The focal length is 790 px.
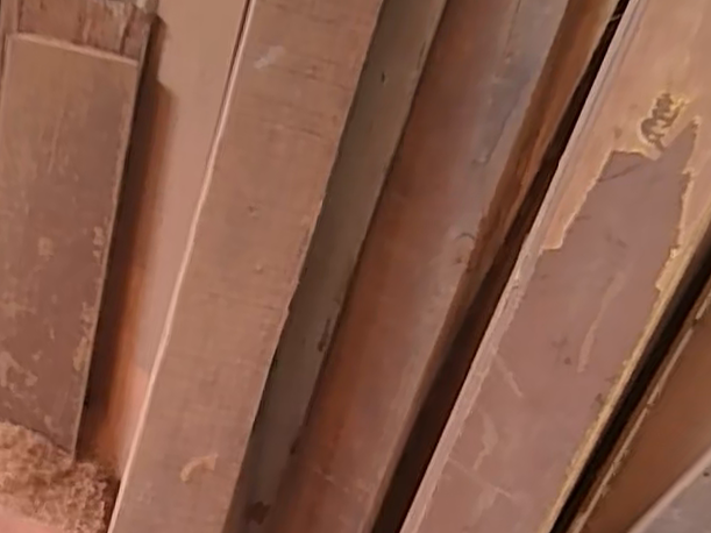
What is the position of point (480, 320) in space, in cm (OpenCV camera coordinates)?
(12.5, 5.7, 81.3)

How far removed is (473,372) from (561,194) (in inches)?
7.44

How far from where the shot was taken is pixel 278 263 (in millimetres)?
747

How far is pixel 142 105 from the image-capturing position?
2.651ft

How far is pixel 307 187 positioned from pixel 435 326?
20.0 centimetres

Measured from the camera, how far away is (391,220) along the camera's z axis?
0.825 meters

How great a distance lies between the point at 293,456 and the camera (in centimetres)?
91.2

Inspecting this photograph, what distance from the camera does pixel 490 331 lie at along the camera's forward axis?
2.521ft

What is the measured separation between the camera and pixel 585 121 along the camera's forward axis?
0.737m

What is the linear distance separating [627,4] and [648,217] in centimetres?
20.2

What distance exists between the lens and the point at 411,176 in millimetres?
806

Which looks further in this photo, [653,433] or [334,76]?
[653,433]

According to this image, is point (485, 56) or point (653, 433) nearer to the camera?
point (485, 56)

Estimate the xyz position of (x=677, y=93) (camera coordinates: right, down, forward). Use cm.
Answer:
(26.9, -14.4, 69.1)

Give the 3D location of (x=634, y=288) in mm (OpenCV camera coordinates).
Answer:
(249, 21, 729)

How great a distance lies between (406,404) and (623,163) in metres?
0.320

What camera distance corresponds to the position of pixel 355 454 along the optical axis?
2.833ft

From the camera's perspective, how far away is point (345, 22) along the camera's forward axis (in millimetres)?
719

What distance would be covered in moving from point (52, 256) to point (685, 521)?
2.236 ft

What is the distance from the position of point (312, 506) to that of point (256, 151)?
0.422 m
